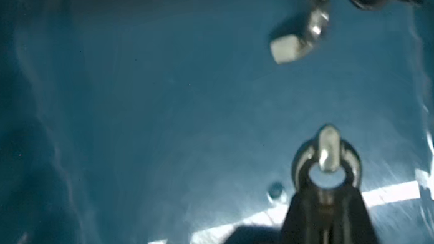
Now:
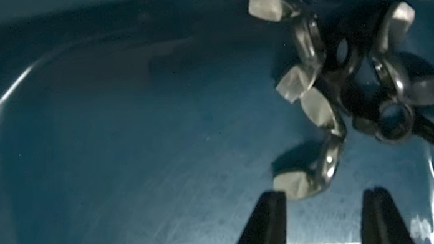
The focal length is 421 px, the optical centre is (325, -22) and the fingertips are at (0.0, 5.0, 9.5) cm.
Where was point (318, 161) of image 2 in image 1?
[305, 23]
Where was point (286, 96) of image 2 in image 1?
out of view
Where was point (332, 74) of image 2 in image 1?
out of view
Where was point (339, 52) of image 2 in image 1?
out of view
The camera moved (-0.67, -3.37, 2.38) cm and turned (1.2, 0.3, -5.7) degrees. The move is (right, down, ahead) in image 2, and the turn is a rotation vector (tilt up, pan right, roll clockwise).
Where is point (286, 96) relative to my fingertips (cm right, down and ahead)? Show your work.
Match in image 1: out of view, so can't triangulate
Depth ~ 13.2 cm
Right of the camera ~ -1.2 cm
Down from the camera ~ 3.5 cm
From the fingertips = (right, down, depth) - fingertips = (-1.2, 3.5, 13.2) - (0.0, 5.0, 9.5) = (-1.2, -1.5, 3.7) cm
Between the fingers? no
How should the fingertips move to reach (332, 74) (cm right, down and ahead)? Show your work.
Match in image 1: out of view, so can't triangulate
Depth ~ 12.8 cm
Right of the camera ~ 0.2 cm
Down from the camera ~ 2.7 cm
From the fingertips = (right, down, depth) - fingertips = (0.2, 2.7, 12.8) - (0.0, 5.0, 9.5) = (0.2, -2.3, 3.3) cm
Between the fingers? no
